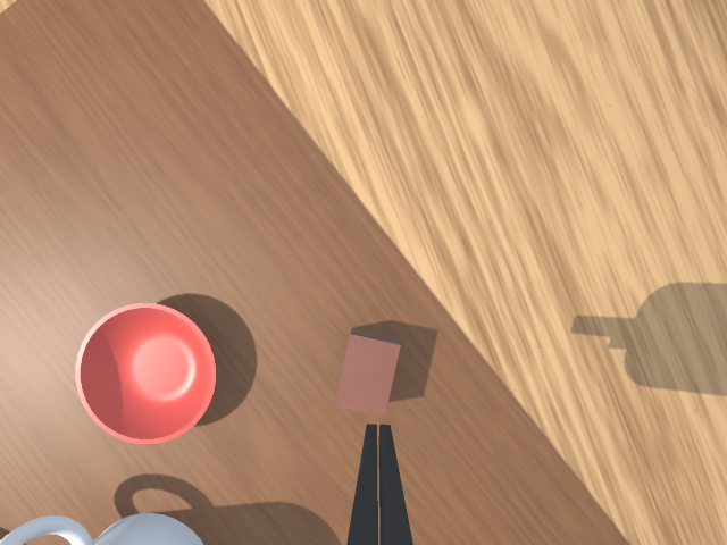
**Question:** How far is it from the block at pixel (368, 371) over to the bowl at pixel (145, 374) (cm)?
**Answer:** 15.2 centimeters

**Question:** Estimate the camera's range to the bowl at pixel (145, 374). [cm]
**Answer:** 29.9 centimeters

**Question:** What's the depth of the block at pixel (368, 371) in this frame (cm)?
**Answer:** 27.2 centimeters

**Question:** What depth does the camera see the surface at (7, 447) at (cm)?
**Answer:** 30.6 centimeters

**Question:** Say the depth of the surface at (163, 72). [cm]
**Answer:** 30.1 centimeters

